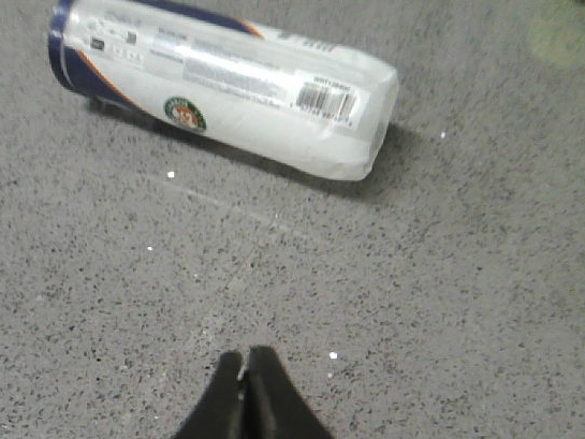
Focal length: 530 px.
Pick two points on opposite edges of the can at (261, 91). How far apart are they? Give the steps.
Actual span: about 21.7 cm
Edges: (49, 30), (386, 127)
Apparent span = sqrt((386 - 49)^2 + (127 - 30)^2) = 351 px
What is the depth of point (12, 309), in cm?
30.3
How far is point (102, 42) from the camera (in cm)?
32.4
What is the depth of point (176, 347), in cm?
28.8
